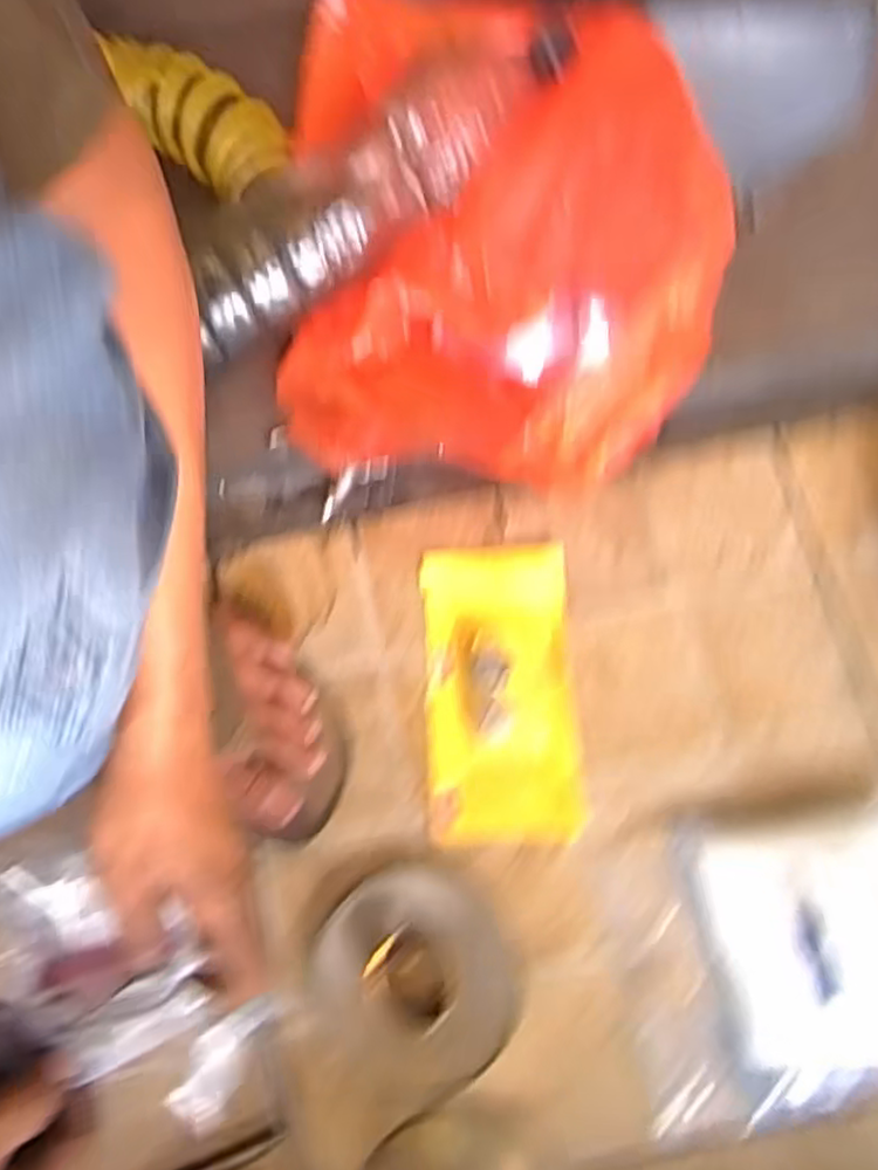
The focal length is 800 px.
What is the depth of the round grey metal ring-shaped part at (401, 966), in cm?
45.4
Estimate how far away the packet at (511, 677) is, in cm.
51.3
